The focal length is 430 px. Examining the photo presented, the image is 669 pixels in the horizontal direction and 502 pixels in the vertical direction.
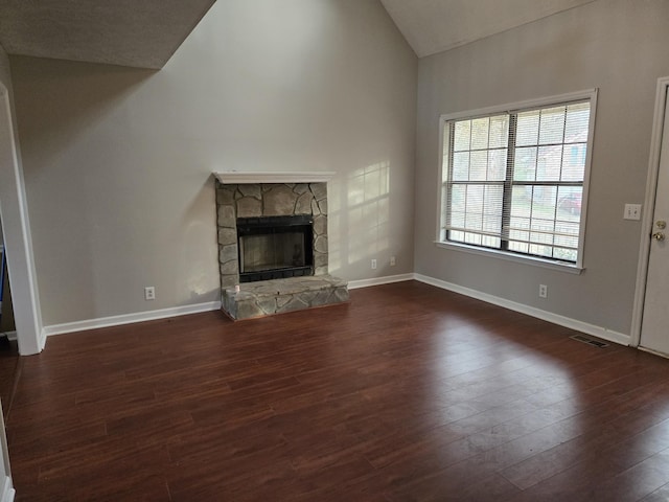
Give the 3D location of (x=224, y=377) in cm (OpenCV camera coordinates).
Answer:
(-78, 89, 305)

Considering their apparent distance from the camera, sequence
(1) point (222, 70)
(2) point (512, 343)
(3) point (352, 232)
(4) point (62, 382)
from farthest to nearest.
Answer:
(3) point (352, 232), (1) point (222, 70), (2) point (512, 343), (4) point (62, 382)

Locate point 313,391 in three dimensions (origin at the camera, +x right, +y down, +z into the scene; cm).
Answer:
(-14, 92, 283)

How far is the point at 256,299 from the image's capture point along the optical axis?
4309 millimetres

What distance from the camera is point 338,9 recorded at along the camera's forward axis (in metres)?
4.88

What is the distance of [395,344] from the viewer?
11.8ft

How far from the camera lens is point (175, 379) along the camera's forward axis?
9.93 ft

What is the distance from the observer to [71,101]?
3.72 meters

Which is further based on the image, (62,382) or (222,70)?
(222,70)

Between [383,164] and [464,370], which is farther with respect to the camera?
[383,164]

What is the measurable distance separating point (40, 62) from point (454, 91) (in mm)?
4074

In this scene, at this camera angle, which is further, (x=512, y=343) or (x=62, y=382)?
(x=512, y=343)

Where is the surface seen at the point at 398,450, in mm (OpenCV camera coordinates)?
(330, 1023, 2223)

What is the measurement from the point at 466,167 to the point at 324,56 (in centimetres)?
205

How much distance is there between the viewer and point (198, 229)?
4402mm

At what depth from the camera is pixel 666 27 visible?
123 inches

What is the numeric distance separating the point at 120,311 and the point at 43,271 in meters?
0.73

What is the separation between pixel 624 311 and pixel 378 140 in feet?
10.4

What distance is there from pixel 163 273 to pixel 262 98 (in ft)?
6.80

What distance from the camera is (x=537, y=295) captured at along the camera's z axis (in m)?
4.26

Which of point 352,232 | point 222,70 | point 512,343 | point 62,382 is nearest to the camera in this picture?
point 62,382

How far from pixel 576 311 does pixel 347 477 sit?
9.54ft

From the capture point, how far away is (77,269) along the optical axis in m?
3.92
